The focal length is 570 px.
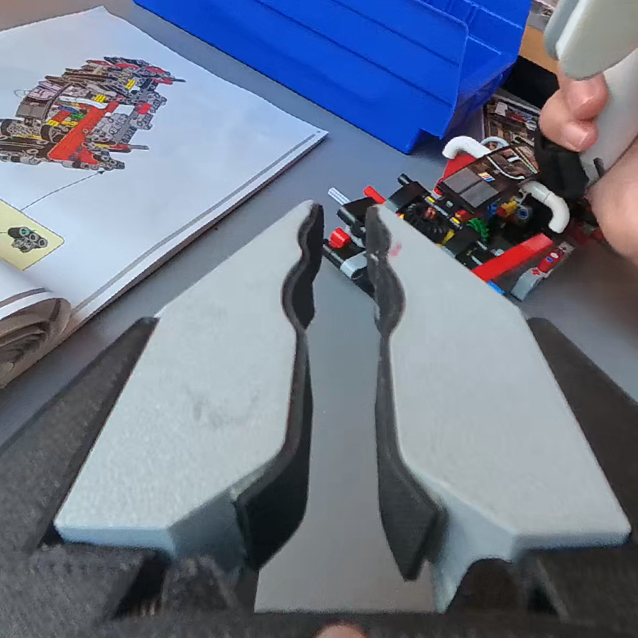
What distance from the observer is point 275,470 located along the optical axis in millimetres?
73

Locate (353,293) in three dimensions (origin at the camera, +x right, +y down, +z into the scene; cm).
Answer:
(1.9, -1.5, 28.3)

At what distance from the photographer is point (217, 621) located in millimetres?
56

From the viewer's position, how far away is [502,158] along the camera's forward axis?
11.14 inches

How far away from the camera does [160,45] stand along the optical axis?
0.40 metres

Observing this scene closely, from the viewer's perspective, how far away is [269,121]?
375mm

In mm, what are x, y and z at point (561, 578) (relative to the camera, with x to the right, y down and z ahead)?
(26, 26, 62)

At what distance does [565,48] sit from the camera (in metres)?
0.18

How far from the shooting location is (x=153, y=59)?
0.39m

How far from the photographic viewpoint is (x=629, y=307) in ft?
1.16

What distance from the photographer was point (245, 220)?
0.979ft

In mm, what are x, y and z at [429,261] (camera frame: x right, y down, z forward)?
(22, -12, 107)
